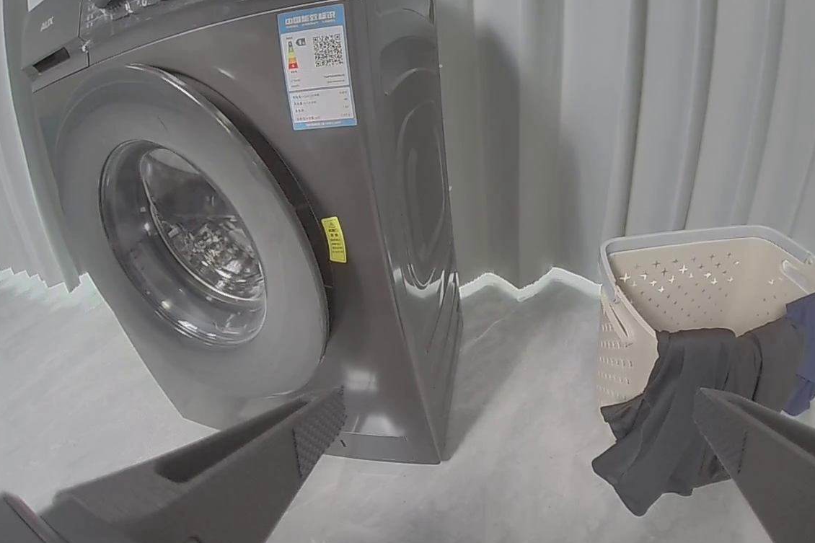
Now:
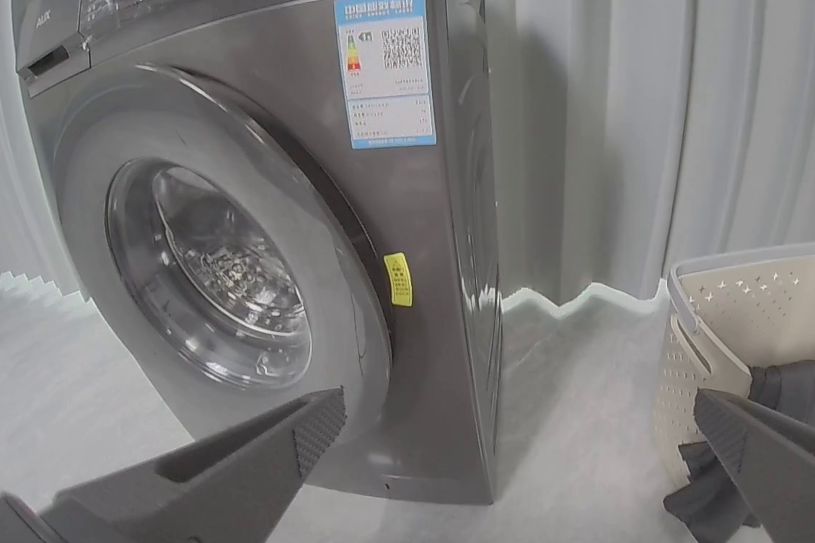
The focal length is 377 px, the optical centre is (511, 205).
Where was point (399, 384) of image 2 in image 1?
[343, 338]
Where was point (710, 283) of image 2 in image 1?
[645, 262]
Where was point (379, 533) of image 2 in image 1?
[336, 490]
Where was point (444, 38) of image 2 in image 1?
[366, 42]
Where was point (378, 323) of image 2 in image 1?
[315, 277]
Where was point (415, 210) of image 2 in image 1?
[344, 181]
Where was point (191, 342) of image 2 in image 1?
[166, 302]
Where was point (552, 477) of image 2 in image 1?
[498, 443]
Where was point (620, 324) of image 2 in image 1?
[576, 306]
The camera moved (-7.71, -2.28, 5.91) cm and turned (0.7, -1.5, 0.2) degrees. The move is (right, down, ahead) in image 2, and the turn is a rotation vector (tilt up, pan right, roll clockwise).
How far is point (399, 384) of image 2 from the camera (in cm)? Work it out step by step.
Match in image 1: (343, 338)
Lens distortion: too large to triangulate
Estimated depth ≈ 37.7 cm
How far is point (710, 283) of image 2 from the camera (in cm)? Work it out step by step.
Match in image 1: (645, 262)
Lens distortion: too large to triangulate
Estimated depth ≈ 57.4 cm
